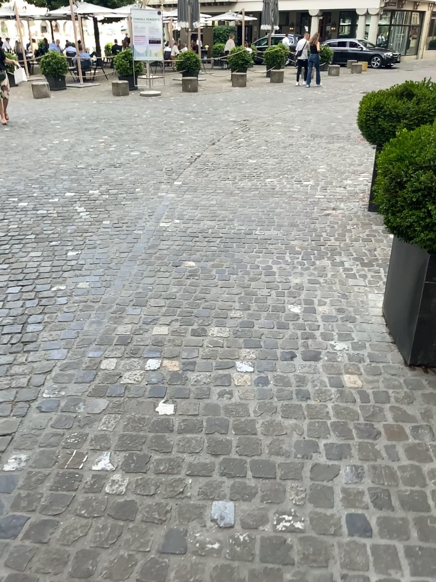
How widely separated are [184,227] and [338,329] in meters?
2.06

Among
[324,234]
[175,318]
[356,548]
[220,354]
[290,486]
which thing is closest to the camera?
[356,548]

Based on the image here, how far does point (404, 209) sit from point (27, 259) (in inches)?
112

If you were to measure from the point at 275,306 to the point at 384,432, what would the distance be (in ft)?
3.84

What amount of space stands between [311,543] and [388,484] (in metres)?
0.39

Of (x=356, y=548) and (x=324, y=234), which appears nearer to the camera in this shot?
(x=356, y=548)

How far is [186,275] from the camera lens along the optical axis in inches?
135

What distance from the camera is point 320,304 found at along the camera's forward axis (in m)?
2.99

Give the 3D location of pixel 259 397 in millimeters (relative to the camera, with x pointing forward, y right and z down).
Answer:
(2199, 190, 515)

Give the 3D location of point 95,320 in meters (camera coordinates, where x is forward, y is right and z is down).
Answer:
(2.87, -0.72, 0.21)

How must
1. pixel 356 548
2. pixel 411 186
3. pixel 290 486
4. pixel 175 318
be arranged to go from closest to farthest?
pixel 356 548, pixel 290 486, pixel 411 186, pixel 175 318

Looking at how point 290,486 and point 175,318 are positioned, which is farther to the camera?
point 175,318

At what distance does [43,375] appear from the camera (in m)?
2.39

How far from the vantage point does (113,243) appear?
404 centimetres

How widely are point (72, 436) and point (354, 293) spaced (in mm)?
1951

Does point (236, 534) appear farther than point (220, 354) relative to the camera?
No

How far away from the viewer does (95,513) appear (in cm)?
164

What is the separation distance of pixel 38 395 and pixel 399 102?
3.81 metres

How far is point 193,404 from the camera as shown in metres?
2.16

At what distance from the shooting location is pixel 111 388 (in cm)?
227

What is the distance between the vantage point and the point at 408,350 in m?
2.41

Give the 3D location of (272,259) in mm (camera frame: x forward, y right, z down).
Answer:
(3682, 423, -194)

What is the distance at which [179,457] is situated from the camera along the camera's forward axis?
187 cm
